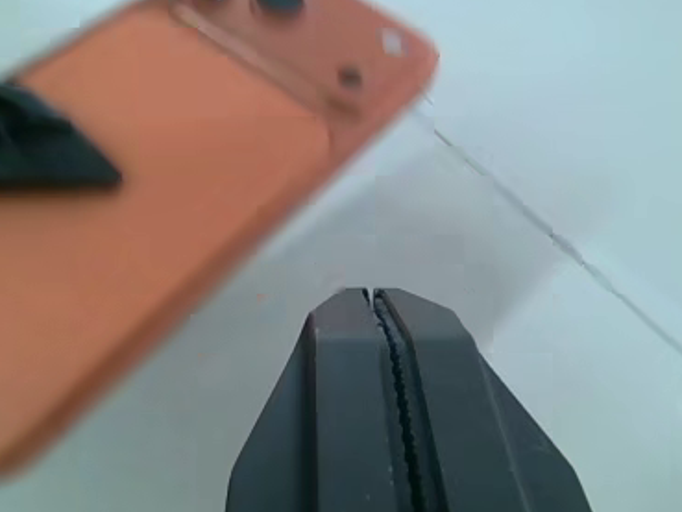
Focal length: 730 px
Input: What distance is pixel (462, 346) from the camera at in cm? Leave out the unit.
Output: 7.6
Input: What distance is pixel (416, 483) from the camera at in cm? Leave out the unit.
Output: 6.4
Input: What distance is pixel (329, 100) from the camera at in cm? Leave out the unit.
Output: 17.6
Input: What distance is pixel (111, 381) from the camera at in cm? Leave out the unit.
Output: 12.8
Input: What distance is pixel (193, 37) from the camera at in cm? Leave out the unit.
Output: 18.3
